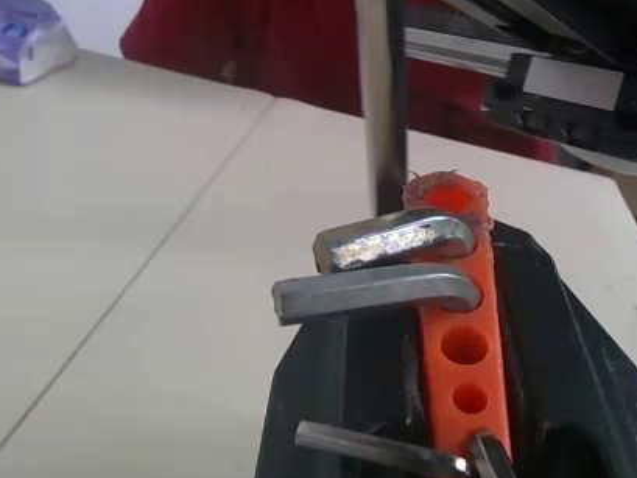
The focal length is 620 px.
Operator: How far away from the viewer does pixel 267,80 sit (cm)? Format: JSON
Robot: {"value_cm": 77.6}
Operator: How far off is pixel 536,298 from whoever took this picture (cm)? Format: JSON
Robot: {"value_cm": 7.0}
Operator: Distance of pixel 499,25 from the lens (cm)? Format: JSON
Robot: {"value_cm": 8.9}
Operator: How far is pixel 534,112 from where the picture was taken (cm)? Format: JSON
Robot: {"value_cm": 10.9}
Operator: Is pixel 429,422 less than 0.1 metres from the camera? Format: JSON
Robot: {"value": true}
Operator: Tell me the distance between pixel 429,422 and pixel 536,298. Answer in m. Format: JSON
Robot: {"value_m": 0.020}
